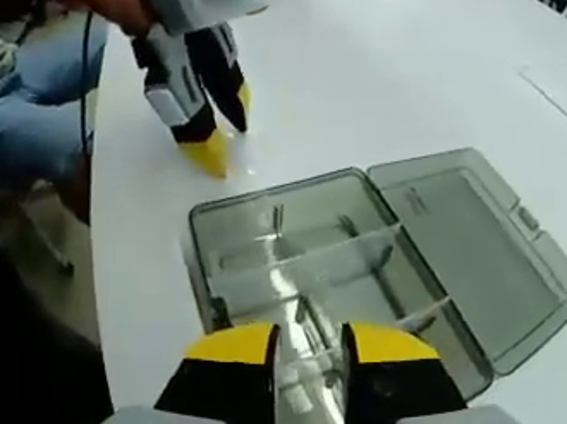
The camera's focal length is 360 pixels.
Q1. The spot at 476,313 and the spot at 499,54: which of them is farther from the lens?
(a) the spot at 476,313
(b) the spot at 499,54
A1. (b)

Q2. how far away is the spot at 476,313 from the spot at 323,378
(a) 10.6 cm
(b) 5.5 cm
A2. (a)

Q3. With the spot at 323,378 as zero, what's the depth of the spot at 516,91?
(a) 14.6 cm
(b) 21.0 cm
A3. (b)

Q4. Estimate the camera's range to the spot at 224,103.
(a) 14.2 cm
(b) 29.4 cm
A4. (b)

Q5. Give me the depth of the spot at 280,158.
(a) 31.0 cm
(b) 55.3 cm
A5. (a)

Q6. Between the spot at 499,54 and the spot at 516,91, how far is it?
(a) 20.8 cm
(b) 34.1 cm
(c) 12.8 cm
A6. (c)

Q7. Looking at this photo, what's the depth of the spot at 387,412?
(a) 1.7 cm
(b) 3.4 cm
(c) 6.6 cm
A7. (c)

